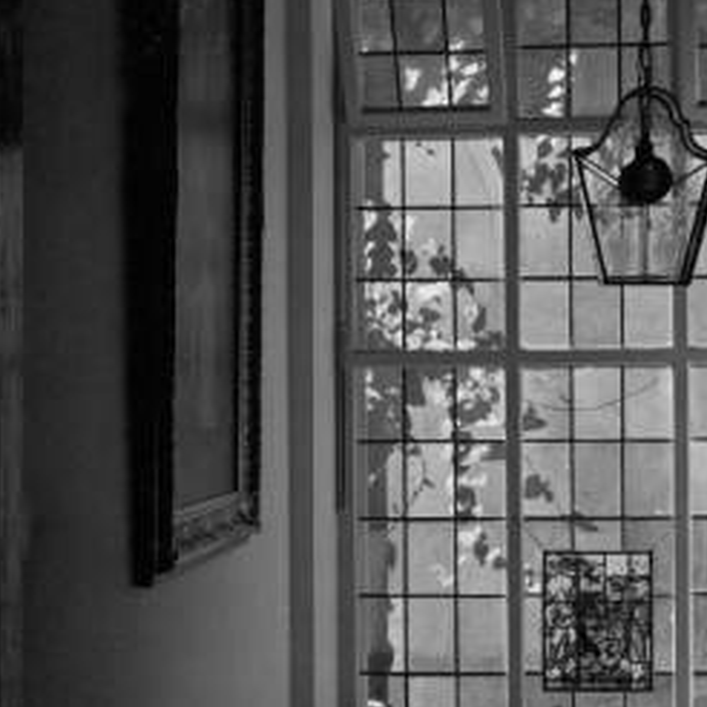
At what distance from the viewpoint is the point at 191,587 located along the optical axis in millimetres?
4378

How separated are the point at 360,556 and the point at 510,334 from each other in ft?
2.88

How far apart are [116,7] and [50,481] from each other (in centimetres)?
103

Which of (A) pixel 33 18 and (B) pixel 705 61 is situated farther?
(B) pixel 705 61

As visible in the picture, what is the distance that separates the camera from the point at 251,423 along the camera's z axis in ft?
16.1

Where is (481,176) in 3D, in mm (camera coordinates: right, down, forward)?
(420, -582, 6000)

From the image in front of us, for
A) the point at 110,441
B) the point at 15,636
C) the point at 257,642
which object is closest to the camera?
the point at 15,636

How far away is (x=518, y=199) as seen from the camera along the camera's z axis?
5970mm

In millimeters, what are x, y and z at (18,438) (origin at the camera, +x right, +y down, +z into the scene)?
(-541, 139, 3042)

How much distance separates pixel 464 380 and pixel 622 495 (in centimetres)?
64

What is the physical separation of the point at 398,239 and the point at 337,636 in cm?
132

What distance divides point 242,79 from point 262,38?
307 millimetres

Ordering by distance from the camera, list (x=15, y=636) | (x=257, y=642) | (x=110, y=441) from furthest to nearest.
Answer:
(x=257, y=642)
(x=110, y=441)
(x=15, y=636)

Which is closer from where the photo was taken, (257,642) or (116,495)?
(116,495)

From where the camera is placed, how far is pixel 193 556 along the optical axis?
4196 mm

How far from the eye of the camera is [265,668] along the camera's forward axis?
5.31 m

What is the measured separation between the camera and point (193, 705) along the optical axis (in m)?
4.38

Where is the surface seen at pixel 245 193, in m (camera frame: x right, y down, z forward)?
(-0.28, -0.41, 4.79)

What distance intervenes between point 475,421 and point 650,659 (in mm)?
964

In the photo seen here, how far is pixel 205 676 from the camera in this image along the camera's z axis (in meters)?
4.53

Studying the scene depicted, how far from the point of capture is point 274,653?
5441mm

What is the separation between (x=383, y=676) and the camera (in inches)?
235

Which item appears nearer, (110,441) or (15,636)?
(15,636)
